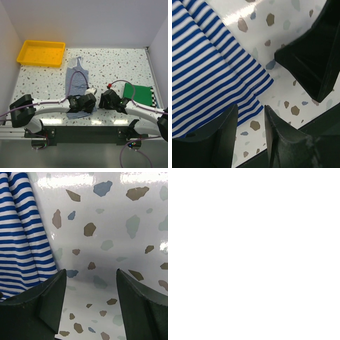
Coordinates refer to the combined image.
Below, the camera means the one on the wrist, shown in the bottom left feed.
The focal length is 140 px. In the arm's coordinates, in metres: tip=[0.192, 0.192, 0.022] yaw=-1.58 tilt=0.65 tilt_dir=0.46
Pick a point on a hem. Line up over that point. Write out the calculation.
Hem: at (14, 232)
Spot straight below the gripper: (95, 268)
Error right in the image ≈ -0.097 m
Error up in the image ≈ 0.038 m
Image right, in the arm's axes = (cos(yaw), sin(yaw)) = (cos(-1.58), sin(-1.58)) = (-0.009, -1.000)
Image up, in the arm's axes = (-sin(yaw), cos(yaw)) = (1.000, -0.009)
Move = error right × image right + error up × image up = -0.097 × (-0.009, -1.000) + 0.038 × (1.000, -0.009) = (0.039, 0.097) m
New position = tip + move = (0.192, 0.192) + (0.039, 0.097) = (0.231, 0.289) m
Distance to move = √(0.039² + 0.097²) = 0.105 m
Lined up before the move (within 0.02 m)? 0.105 ≥ 0.02, so no
